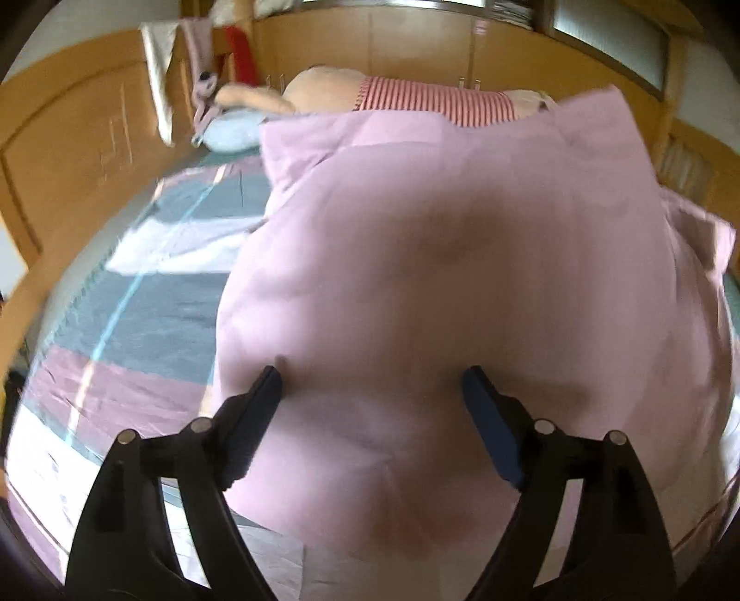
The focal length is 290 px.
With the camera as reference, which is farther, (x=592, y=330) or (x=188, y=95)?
(x=188, y=95)

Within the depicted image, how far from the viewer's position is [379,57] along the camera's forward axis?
2.558 ft

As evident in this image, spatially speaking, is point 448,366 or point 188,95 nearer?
point 448,366

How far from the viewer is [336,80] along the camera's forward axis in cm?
69.1

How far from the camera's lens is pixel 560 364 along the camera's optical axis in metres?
0.10

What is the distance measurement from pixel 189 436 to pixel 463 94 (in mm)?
1011

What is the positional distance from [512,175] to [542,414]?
0.406ft

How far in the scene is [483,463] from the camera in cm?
9.2

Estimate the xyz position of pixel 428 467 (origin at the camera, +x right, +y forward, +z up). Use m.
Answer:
(0.022, 0.094, -0.067)

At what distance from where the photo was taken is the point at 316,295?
119 mm

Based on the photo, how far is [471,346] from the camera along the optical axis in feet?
0.35

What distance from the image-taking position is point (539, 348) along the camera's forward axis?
10.5 centimetres

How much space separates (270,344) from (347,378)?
36 mm

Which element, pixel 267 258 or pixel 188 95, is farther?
pixel 188 95

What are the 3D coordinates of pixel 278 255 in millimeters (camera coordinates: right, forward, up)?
(-43, 127, 18)

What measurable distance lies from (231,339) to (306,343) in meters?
0.04

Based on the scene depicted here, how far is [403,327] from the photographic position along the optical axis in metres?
0.11
